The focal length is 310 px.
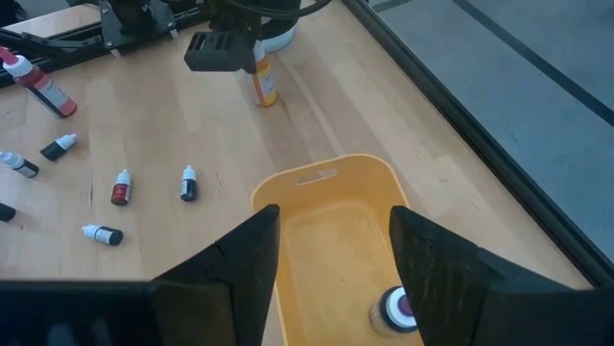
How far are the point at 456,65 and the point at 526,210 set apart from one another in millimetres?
1567

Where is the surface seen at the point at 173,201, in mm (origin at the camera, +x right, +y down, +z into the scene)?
(-170, 38, 396)

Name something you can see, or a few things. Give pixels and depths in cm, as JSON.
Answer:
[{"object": "yellow tray", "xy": [330, 208], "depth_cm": 37.2}]

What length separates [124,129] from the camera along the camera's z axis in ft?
1.519

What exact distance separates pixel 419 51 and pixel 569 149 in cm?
87.4

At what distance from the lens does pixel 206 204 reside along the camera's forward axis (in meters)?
0.390

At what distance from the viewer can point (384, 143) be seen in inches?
16.35

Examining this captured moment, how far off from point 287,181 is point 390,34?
329 mm

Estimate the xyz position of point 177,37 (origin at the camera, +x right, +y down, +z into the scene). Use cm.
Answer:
(-23.4, -24.5, 56.1)

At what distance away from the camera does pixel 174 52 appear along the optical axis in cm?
54.4

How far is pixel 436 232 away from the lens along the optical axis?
83 mm

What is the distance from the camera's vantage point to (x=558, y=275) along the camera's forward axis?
31.8cm

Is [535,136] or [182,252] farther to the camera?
[535,136]

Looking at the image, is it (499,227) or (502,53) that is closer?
(499,227)

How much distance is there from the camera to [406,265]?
92 mm

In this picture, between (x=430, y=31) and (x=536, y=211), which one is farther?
(x=430, y=31)

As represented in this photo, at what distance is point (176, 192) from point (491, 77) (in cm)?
174.6

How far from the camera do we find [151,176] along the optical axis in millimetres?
417
